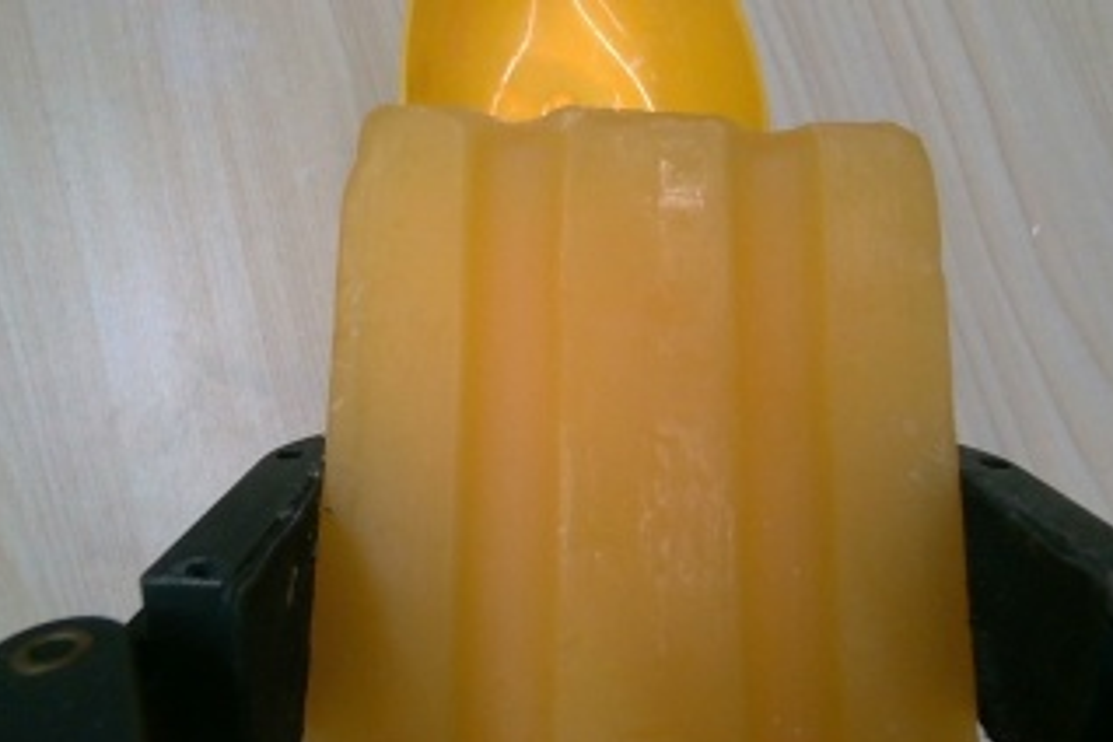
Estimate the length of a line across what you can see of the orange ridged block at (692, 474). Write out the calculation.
Real span ≈ 6.6 cm
Opposite edges: (327, 474), (953, 474)
Apparent span = 953 - 327 = 626 px
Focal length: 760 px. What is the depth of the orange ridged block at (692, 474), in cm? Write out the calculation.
Depth = focal length * real span / apparent span = 760 * 6.6 / 626 = 8.0 cm
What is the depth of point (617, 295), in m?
0.081
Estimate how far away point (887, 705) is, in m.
0.075
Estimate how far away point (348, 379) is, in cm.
8.0
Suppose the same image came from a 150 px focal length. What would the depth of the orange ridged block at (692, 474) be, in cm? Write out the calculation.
Depth = focal length * real span / apparent span = 150 * 6.6 / 626 = 1.6 cm
